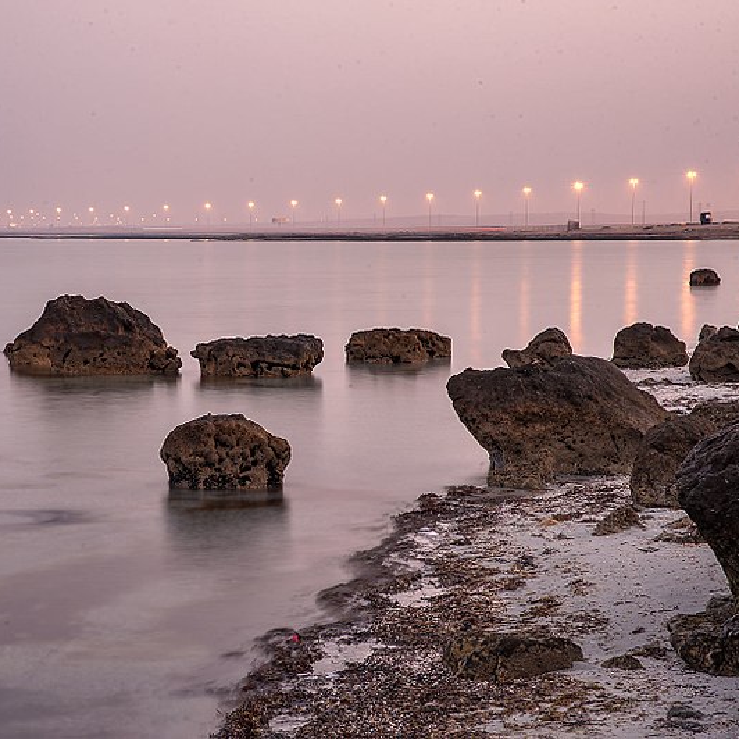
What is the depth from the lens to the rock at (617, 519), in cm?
1025.8
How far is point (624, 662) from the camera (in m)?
7.004
